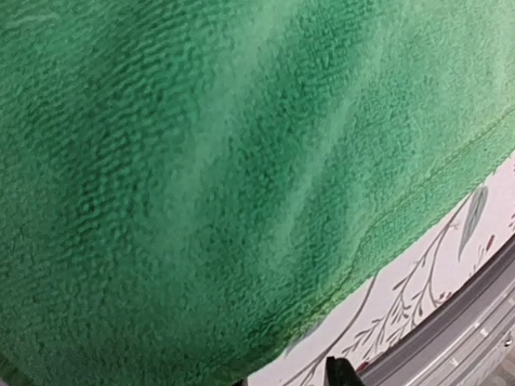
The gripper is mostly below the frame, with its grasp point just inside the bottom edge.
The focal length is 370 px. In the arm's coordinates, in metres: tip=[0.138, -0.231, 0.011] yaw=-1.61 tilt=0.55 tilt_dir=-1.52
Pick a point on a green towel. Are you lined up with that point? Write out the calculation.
Green towel: pixel (202, 127)
Where the gripper would land: (270, 353)
Offset right in the image ≈ -0.014 m
Offset up in the image ≈ 0.069 m
Image right, in the arm's axes = (cos(yaw), sin(yaw)) = (cos(-1.61), sin(-1.61)) = (-0.039, -0.999)
Image up, in the arm's axes = (-sin(yaw), cos(yaw)) = (0.999, -0.039)
Move = offset right × image right + offset up × image up = -0.014 × (-0.039, -0.999) + 0.069 × (0.999, -0.039) = (0.069, 0.011) m
New position = tip + move = (0.138, -0.231) + (0.069, 0.011) = (0.207, -0.220) m
Length of the move = √(0.069² + 0.011²) = 0.070 m
Lined up (within 0.02 m)? 0.070 ≥ 0.02, so no
